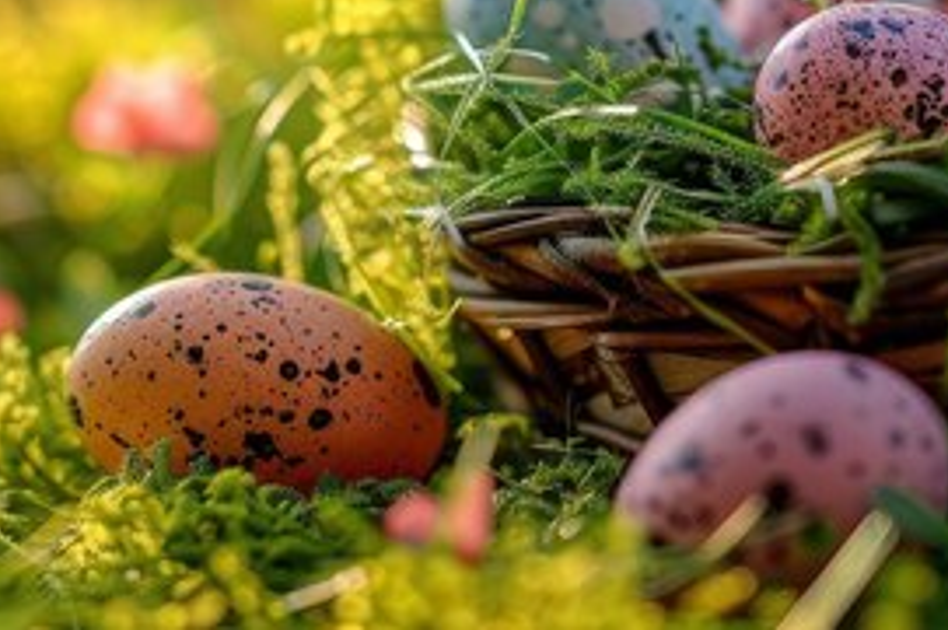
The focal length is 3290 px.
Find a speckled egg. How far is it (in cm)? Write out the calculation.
Location: (253, 383)
Opposite edges: (75, 355), (442, 411)
Size in the image = √((442 − 75)² + (411 − 355)²) = 371 px
Actual size ≈ 5.9 cm
Distance from the camera = focal length × actual size ÷ size in the image = 3290 × 5.9 ÷ 371 = 52.3 cm
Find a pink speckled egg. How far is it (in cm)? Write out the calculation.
Location: (792, 449)
Opposite edges: (620, 481), (946, 425)
Size in the image = √((946 − 620)² + (481 − 425)²) = 331 px
Actual size ≈ 4.4 cm
Distance from the camera = focal length × actual size ÷ size in the image = 3290 × 4.4 ÷ 331 = 43.7 cm
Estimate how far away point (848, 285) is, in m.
0.471
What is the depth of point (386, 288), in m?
0.559
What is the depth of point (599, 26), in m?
0.575
